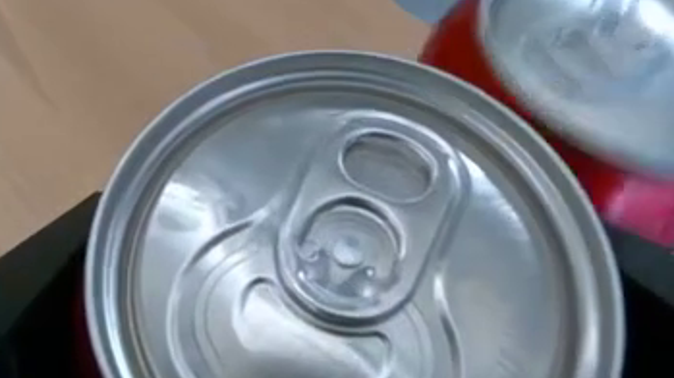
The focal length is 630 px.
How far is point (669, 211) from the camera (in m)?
0.106
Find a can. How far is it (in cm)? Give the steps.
Position in the image: (354, 294)
Edges: (87, 259), (613, 259)
Size in pixels = 613 - 87 = 526 px
True size ≈ 5.6 cm
Depth = focal length · true size / size in pixels = 630 · 5.6 / 526 = 6.7 cm
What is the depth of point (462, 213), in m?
0.070
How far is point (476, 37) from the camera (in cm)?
11.9
